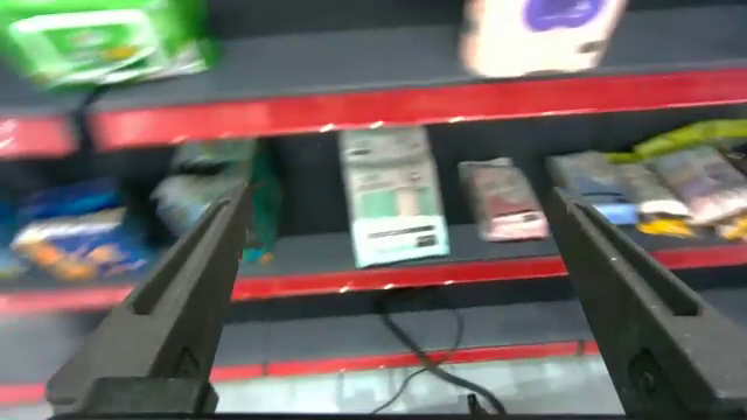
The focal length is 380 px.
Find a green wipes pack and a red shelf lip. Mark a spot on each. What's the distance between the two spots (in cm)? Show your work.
Green wipes pack: pixel (78, 41), depth ≈ 38.5 cm
Red shelf lip: pixel (175, 124), depth ≈ 42.2 cm
Gap in the image plane ≈ 11.1 cm
Depth gap = 42.2 − 38.5 = 3.7 cm
Straight-line distance = √(gap in the image plane² + depth gap²) = √(11.1² + 3.7²) = 11.7 cm
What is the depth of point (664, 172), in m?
0.830
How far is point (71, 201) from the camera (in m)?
0.640
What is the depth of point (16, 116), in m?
0.397
